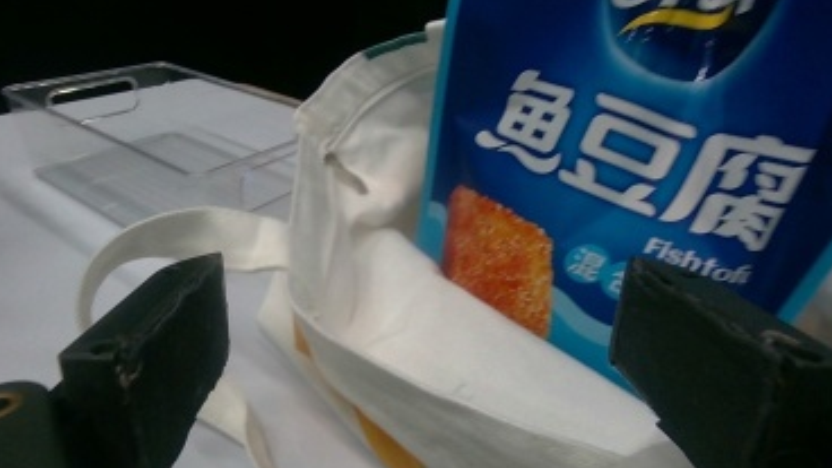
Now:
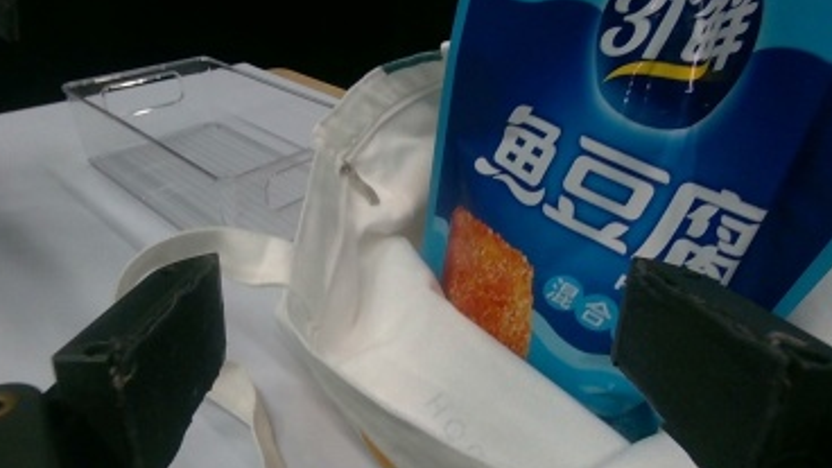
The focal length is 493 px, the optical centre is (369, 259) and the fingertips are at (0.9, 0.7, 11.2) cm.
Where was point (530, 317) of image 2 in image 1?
[549, 295]
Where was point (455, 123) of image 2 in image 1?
[452, 98]
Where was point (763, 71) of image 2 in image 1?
[794, 8]
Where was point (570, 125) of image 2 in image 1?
[585, 84]
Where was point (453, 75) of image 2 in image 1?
[451, 47]
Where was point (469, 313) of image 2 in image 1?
[479, 297]
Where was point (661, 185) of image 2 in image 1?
[686, 141]
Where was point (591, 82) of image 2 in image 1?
[604, 36]
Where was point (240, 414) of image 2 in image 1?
[229, 430]
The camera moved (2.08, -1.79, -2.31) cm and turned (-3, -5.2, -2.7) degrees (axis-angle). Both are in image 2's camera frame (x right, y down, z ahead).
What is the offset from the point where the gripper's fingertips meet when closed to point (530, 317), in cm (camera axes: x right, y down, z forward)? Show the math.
In image 1: (549, 295)
Lens distortion: small
Without the rotation = (549, 295) rotated by (3, 5.2, 2.7) degrees = (600, 280)
Shift in x = 600 - 530 = 70 px
Pixels from centre = 600 - 369 = 231 px
Depth = (focal length * move right - pixels from centre * move ahead) / shift = (493 * 2.08 - 231 * (-2.31)) / 70 = (1025.44 - (-533.61)) / 70 = 1559.05 / 70 = 22.3 cm
Right of the camera = (x - centre x) * depth / focal length = (530 - 369) * 22.3 / 493 = 7.3 cm
Down from the camera = (y - centre y) * depth / focal length = (317 - 259) * 22.3 / 493 = 2.6 cm
From the fingertips = (right, down, depth) - fingertips = (7.3, 2.6, 22.3) - (0.9, 0.7, 11.2) = (6.4, 1.9, 11.1) cm
Would the fingertips close on that exact spot? no
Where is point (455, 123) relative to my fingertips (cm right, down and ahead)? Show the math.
In image 1: (452, 98)
Lens distortion: small
Without the rotation = (452, 98) rotated by (3, 5.2, 2.7) degrees = (509, 71)
Shift in x = 509 - 455 = 54 px
Pixels from centre = 509 - 369 = 140 px
Depth = (focal length * move right - pixels from centre * move ahead) / shift = (493 * 2.08 - 140 * (-2.31)) / 54 = (1025.44 - (-323.4)) / 54 = 1348.84 / 54 = 25.0 cm
Right of the camera = (x - centre x) * depth / focal length = (455 - 369) * 25.0 / 493 = 4.4 cm
Down from the camera = (y - centre y) * depth / focal length = (123 - 259) * 25.0 / 493 = -6.9 cm
From the fingertips = (right, down, depth) - fingertips = (4.4, -6.9, 25.0) - (0.9, 0.7, 11.2) = (3.5, -7.6, 13.8) cm
Would the fingertips close on that exact spot? no
